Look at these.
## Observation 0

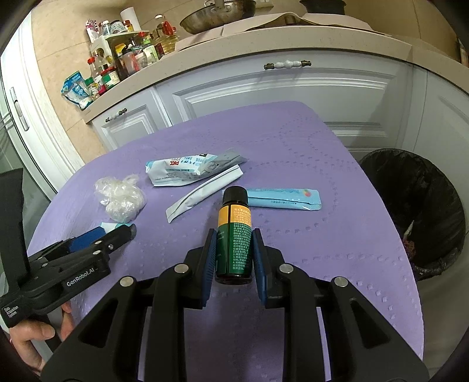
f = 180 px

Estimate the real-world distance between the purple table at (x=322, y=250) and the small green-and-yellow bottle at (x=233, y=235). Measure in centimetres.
7.0 centimeters
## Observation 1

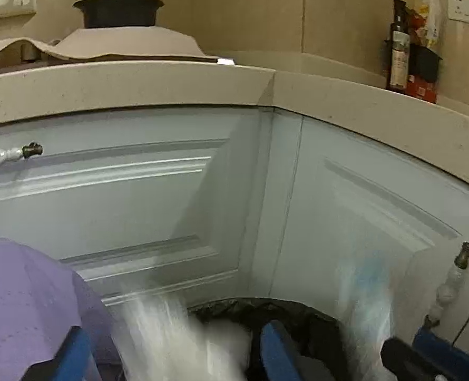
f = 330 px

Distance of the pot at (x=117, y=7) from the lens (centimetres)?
56.8 centimeters
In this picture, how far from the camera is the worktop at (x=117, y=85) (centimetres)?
37.6 centimeters
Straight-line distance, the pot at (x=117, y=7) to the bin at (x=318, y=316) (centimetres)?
66.1 centimeters
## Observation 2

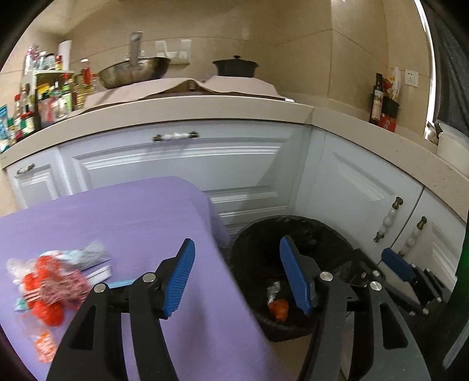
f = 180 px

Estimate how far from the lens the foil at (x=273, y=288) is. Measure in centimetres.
39.9 centimeters
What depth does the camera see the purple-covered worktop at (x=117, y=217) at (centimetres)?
25.7 centimeters
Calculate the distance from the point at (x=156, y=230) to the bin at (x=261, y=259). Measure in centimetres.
27.0 centimeters
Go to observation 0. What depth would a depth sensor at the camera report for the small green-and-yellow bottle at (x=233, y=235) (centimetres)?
11.0 centimeters
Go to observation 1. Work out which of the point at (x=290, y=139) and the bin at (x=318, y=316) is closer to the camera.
the bin at (x=318, y=316)
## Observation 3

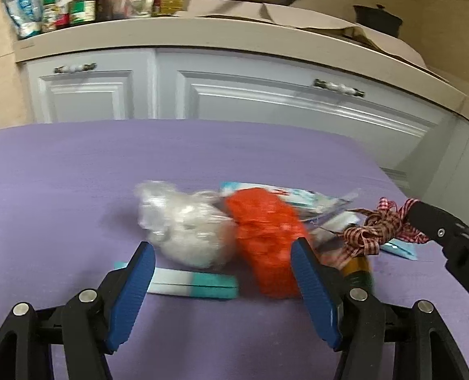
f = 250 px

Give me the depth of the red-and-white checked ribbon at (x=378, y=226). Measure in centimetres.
15.8 centimeters
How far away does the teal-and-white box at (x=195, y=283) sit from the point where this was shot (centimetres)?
15.8 centimeters
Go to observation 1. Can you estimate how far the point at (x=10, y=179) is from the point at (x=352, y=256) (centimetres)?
48.2 centimeters
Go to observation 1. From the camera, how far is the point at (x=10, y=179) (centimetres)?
35.5 centimeters
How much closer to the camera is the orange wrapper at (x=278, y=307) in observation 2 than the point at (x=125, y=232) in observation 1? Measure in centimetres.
13.5 centimeters
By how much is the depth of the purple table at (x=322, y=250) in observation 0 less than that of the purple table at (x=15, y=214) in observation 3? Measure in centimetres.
6.3 centimeters
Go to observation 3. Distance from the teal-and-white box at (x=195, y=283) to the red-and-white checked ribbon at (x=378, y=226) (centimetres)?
13.5 centimeters
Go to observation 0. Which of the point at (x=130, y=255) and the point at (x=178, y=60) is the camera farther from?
the point at (x=178, y=60)
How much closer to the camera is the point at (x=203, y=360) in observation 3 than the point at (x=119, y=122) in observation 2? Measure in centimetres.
22.8 centimeters
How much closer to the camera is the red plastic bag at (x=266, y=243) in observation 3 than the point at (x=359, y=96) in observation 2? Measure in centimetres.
41.2 centimeters
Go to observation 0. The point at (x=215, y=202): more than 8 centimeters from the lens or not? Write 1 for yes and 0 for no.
1
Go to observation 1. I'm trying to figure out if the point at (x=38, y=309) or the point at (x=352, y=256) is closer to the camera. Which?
the point at (x=38, y=309)
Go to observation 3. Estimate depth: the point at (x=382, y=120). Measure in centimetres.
51.9 centimeters
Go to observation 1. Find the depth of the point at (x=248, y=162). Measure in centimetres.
55.3 centimeters
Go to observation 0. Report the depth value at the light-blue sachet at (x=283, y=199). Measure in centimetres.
15.2 centimeters
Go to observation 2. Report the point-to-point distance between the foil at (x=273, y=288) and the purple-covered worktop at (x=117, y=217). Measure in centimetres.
37.9 centimeters
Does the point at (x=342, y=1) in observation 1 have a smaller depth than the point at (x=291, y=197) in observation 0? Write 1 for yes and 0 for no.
0
